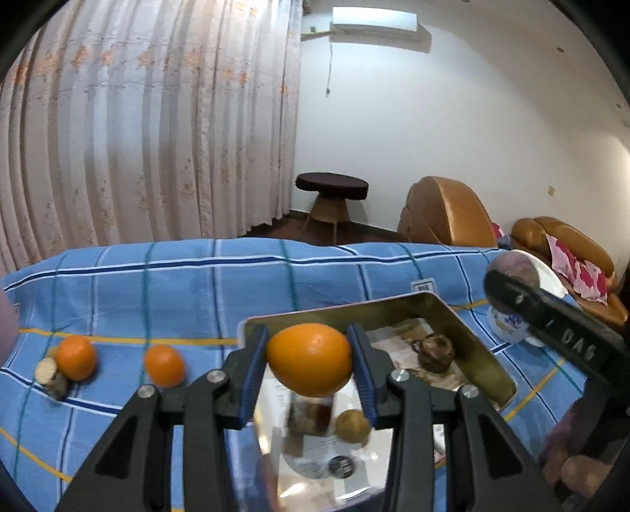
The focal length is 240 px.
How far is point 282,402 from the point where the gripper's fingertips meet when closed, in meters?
0.08

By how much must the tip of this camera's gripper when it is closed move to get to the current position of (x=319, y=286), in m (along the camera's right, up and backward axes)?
(0.012, 0.017, -0.112)

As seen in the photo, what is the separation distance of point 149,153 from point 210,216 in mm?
580

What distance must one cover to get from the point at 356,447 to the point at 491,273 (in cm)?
15.8

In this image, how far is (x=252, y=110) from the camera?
1515mm

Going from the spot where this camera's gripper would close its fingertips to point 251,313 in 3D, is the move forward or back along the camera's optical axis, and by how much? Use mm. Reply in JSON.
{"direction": "forward", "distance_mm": 97}

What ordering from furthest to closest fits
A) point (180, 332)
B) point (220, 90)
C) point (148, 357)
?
point (220, 90), point (180, 332), point (148, 357)

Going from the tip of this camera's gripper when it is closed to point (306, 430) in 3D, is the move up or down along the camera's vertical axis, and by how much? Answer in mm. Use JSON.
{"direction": "down", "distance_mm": 72}

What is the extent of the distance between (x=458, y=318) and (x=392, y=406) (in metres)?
0.18

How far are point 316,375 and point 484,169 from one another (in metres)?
2.68

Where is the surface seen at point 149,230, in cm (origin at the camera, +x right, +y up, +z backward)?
(-77.8, 19.2, -98.4)

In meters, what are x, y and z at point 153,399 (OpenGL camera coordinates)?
(-0.053, -0.044, -0.061)

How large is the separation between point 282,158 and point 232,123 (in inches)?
32.63

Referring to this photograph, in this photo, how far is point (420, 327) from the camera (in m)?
0.24

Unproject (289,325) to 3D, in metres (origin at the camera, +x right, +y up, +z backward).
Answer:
(-0.015, -0.047, -0.199)

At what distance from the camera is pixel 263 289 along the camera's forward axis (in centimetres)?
23.4

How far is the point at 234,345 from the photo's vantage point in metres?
0.21

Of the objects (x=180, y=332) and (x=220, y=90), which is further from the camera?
(x=220, y=90)

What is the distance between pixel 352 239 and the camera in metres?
2.15

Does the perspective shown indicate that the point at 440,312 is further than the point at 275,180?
No

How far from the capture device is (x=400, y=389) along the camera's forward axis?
0.07m

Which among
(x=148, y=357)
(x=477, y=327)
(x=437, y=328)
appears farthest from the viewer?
(x=477, y=327)

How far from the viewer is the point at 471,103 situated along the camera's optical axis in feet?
4.94

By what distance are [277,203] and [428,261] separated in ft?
6.97

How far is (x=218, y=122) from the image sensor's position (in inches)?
47.31

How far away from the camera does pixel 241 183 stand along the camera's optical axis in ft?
5.40

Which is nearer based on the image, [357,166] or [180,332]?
[180,332]
